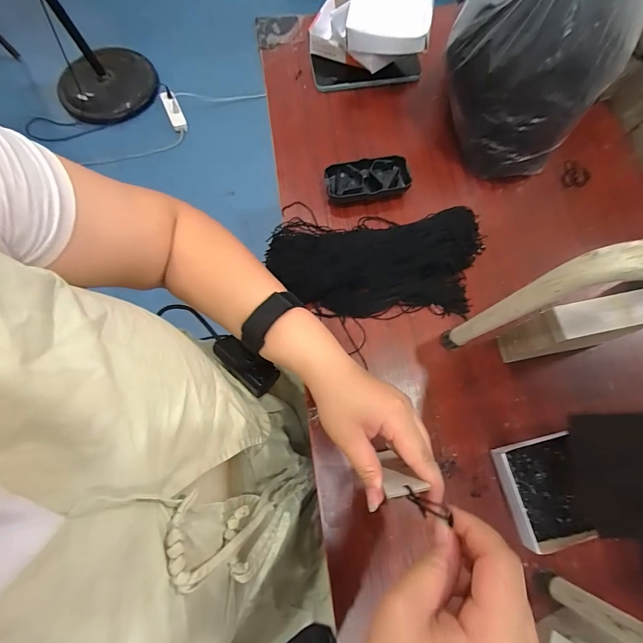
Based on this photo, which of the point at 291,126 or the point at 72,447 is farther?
the point at 291,126

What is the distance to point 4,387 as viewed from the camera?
0.160 meters

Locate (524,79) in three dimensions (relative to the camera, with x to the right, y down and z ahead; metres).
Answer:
(0.220, -0.260, 0.372)

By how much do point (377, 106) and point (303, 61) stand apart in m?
0.132

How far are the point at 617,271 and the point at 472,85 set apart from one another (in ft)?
1.104

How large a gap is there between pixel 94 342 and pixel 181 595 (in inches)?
5.67

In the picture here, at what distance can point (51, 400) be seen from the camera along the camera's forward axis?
0.554 feet

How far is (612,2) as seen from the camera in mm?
311

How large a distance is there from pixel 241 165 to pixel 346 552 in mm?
1476

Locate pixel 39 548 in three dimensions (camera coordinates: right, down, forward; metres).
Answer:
(-0.121, 0.097, 0.151)

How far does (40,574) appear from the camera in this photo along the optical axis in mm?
150

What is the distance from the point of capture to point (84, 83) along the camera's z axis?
5.049 feet

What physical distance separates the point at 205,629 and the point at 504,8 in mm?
573

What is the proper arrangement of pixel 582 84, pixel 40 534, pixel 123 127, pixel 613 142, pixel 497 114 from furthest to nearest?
pixel 123 127 > pixel 613 142 > pixel 497 114 > pixel 582 84 > pixel 40 534

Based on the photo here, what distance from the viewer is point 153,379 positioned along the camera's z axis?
216 millimetres

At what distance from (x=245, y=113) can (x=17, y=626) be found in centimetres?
160.8

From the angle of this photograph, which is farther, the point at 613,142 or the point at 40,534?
the point at 613,142

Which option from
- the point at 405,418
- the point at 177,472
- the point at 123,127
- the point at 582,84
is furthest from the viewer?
the point at 123,127

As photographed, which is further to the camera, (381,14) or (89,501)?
(381,14)

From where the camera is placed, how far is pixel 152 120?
1.465 metres

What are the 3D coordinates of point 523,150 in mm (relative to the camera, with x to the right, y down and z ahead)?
(253, -212, 429)

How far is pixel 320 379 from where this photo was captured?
0.285m

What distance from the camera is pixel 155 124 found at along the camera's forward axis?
1467 millimetres
